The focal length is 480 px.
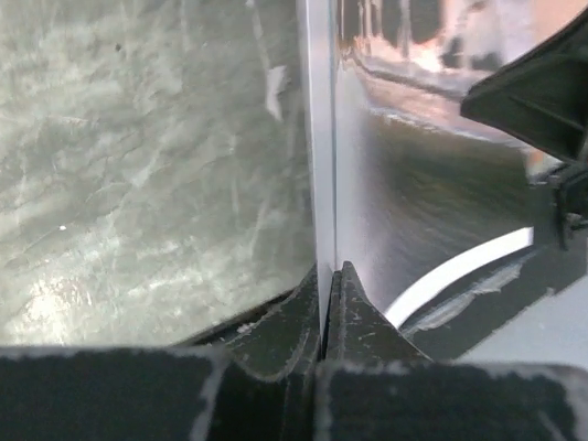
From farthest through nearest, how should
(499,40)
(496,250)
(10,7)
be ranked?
(496,250)
(499,40)
(10,7)

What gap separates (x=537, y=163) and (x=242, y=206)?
28.1 cm

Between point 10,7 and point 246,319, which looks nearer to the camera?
point 10,7

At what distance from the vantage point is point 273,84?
278 millimetres

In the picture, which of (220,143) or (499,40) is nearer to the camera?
(220,143)

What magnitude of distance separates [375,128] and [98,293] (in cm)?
19.0

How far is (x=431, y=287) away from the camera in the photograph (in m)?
0.361

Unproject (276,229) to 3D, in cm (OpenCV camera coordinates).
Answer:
(-1.0, 0.6, 29.5)

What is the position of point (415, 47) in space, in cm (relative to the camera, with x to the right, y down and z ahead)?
(8.4, -12.0, 31.9)

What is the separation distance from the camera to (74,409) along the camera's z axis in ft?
0.112

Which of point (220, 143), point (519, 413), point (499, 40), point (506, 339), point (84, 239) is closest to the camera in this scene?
point (519, 413)

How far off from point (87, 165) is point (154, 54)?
0.211 feet

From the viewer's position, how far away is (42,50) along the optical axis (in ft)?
0.740

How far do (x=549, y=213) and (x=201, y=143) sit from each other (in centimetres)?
33.4

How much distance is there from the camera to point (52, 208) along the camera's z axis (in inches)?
9.37

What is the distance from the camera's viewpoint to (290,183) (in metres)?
0.294

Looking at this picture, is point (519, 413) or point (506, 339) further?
point (506, 339)

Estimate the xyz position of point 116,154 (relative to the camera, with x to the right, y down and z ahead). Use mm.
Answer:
(-86, -33, 247)

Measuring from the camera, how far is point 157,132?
0.832ft

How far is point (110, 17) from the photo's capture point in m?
0.236

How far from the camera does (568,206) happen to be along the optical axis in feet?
1.407

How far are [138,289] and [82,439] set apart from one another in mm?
240

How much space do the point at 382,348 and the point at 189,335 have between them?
0.712 ft
